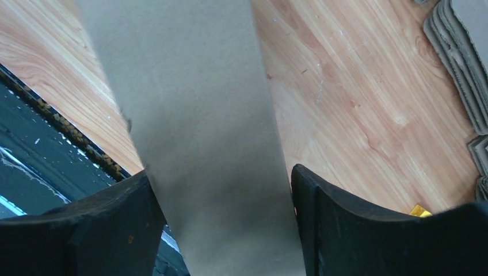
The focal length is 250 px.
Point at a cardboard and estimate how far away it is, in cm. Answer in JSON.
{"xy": [176, 47], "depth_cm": 9.0}
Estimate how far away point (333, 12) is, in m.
0.262
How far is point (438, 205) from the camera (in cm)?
33.8
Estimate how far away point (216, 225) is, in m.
0.115
